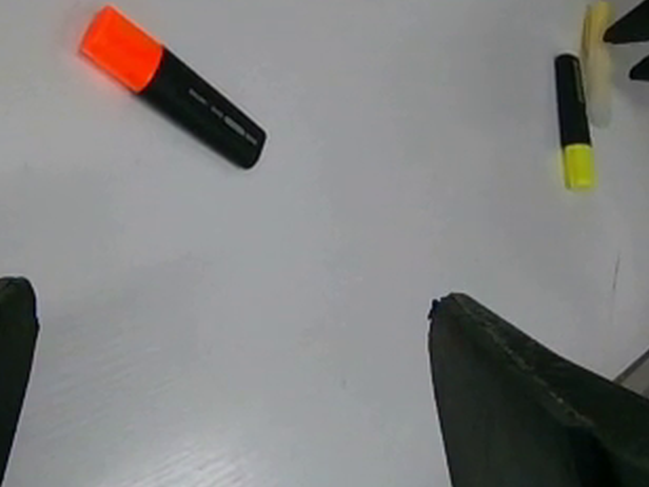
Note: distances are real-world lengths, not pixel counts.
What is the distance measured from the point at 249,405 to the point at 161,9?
0.199 m

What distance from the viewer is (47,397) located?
33.6 centimetres

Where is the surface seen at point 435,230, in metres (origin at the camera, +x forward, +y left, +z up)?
(0.526, -0.068, 0.008)

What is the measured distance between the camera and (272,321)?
42.5 cm

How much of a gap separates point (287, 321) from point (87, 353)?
11.6cm

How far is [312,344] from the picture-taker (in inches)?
17.47

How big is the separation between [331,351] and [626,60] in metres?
0.448

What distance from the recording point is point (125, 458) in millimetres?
358

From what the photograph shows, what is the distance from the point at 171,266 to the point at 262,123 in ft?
0.318

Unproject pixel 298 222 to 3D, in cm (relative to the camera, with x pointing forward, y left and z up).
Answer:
(44.5, 1.5, 1.2)

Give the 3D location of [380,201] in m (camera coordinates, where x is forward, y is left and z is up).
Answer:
(0.492, -0.032, 0.025)

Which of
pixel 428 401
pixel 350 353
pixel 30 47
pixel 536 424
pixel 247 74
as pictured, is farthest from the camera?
pixel 428 401

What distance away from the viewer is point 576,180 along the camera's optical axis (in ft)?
2.088

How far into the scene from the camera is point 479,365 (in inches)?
4.67

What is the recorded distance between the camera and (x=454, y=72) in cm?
55.9

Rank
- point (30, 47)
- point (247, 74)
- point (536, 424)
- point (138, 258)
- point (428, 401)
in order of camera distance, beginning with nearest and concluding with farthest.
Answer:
point (536, 424) → point (30, 47) → point (138, 258) → point (247, 74) → point (428, 401)

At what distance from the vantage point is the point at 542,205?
24.26 inches

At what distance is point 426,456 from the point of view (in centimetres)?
49.9

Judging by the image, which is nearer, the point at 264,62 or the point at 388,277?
the point at 264,62

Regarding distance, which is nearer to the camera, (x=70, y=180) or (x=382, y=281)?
(x=70, y=180)

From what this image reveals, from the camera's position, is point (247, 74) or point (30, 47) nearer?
point (30, 47)

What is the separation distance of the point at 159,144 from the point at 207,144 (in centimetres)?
2.6

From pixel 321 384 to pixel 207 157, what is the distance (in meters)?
0.136
